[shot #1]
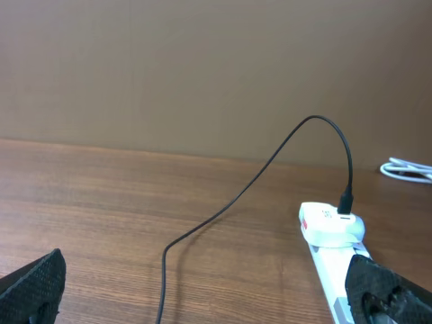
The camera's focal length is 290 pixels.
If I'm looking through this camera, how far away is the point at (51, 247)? 35.4 cm
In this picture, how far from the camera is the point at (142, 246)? 36.8 cm
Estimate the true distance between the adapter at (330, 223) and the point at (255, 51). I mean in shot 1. 34.4 cm
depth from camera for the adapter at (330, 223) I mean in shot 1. 34.5 cm
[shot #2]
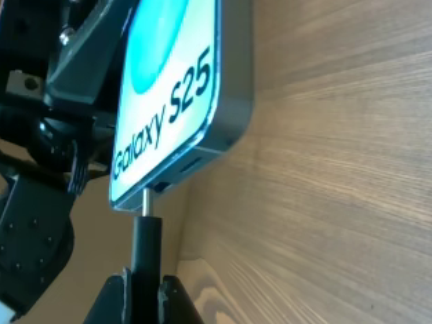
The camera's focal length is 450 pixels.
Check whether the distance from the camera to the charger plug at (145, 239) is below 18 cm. Yes
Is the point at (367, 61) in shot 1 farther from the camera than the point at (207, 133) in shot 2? Yes
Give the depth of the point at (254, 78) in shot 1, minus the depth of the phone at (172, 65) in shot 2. 46.2 cm
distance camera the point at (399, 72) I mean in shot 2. 41.2 cm
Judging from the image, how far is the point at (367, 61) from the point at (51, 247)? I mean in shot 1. 58.6 cm
